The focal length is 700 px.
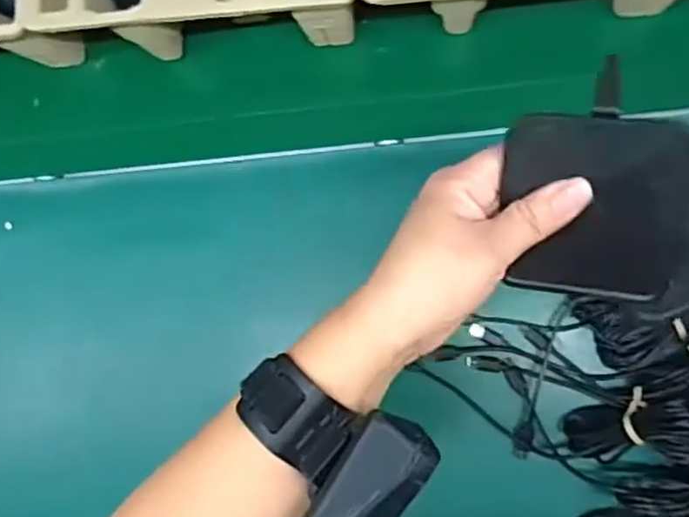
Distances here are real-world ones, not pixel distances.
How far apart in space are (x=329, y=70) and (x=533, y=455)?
34.6 centimetres

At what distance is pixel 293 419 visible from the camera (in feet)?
1.017

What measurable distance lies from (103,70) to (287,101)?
0.517 ft

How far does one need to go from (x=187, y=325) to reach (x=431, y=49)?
0.325 meters

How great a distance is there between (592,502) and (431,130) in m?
0.327

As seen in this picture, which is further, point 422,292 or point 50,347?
point 50,347

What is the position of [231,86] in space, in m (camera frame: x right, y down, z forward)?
(-0.098, -0.150, 0.597)

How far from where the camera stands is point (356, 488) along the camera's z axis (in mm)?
296

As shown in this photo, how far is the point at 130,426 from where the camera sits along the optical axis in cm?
61.9

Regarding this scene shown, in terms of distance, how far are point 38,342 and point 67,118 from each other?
19.3 cm

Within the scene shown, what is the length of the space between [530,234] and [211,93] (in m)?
0.372

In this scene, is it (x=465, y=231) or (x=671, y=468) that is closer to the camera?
(x=465, y=231)

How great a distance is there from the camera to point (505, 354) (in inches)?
19.99

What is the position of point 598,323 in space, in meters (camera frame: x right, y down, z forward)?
(0.177, 0.044, 0.495)

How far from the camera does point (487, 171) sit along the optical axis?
322 mm

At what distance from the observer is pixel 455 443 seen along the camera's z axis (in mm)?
508

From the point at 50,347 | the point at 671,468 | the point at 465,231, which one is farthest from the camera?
the point at 50,347

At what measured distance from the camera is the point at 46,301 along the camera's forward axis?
57.9cm

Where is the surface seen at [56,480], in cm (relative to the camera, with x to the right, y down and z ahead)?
(-24.4, 18.6, 59.7)

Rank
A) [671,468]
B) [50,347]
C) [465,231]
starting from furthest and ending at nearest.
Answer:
[50,347]
[671,468]
[465,231]

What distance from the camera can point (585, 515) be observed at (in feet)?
1.622

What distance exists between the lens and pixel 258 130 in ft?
2.105

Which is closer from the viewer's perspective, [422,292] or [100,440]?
[422,292]
